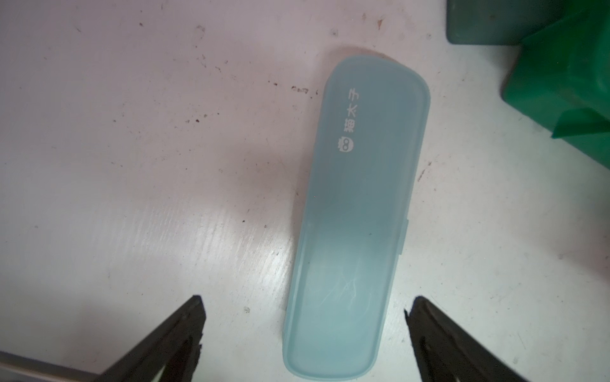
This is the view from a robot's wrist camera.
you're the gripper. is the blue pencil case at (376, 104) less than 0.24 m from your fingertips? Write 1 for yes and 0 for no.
1

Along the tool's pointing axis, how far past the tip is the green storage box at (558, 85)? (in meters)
0.086 m

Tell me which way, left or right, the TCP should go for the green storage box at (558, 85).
Right

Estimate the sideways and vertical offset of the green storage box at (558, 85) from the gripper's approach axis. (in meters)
Right: 0.161 m / up: 0.081 m

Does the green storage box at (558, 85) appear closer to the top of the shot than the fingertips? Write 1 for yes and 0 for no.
1

